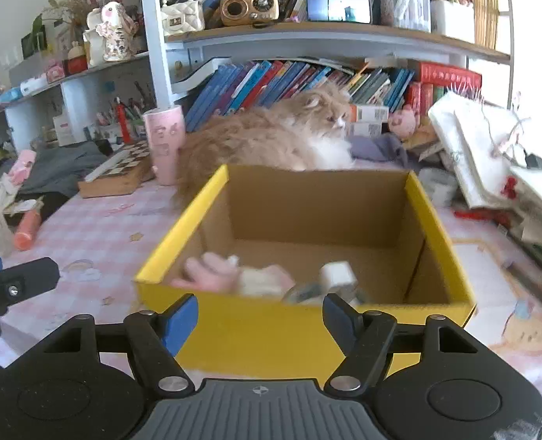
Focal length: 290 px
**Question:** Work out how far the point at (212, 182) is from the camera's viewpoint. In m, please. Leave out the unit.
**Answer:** 0.331

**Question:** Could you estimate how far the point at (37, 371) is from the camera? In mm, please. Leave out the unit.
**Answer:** 46

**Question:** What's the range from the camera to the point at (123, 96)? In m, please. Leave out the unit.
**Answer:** 0.967

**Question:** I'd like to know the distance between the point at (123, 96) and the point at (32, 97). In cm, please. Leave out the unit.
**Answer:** 50.8

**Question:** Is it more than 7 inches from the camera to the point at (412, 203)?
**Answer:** Yes.

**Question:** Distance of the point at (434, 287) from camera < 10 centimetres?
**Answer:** No.

